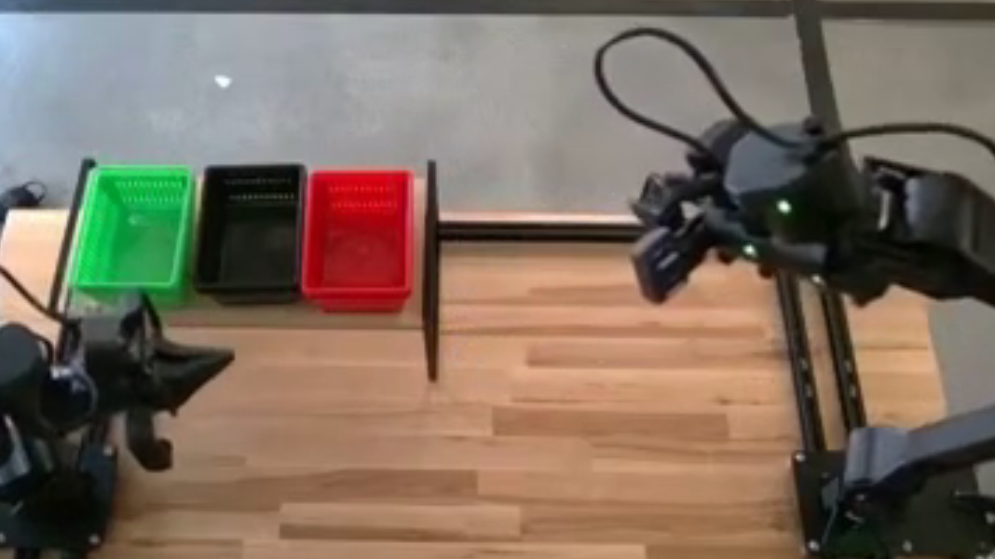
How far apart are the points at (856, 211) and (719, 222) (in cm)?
11.7
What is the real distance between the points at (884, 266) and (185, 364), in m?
0.603
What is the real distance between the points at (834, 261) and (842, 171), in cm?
7.6
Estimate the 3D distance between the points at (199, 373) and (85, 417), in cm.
11.5
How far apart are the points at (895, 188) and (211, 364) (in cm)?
59.9
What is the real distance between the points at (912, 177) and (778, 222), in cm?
9.4
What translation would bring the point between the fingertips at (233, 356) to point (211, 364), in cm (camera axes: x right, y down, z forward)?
-1.8, 0.8, -1.4
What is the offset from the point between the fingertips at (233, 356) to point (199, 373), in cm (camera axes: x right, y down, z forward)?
-2.9, 1.6, -1.5
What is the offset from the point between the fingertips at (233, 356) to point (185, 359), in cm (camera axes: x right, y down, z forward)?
-4.5, 0.3, -0.7
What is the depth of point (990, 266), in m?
0.574
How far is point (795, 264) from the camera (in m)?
0.642
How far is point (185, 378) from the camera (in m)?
0.860
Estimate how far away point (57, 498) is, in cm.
94.5
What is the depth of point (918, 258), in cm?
57.2
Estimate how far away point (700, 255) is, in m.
0.719
